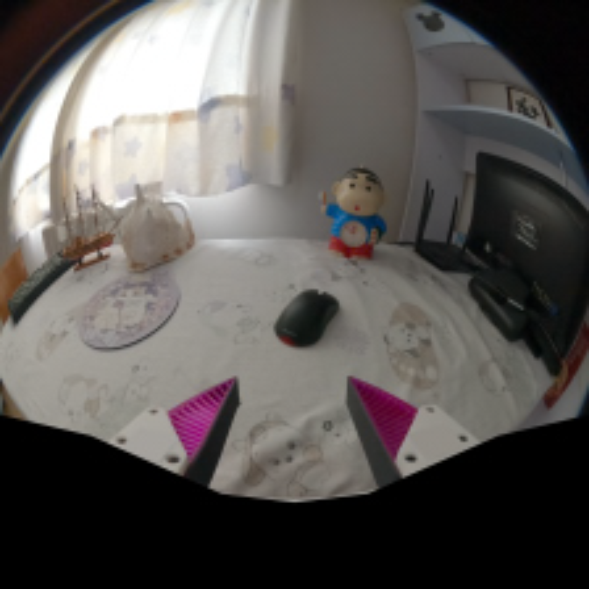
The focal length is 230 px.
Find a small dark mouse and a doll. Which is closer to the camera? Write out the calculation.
Small dark mouse: pixel (303, 322), depth ≈ 31.7 cm
Doll: pixel (356, 227), depth ≈ 50.2 cm
Compare the depths: 31.7 < 50.2
Closer: small dark mouse
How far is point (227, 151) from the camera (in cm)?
56.4
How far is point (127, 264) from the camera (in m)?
0.440
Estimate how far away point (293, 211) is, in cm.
79.3
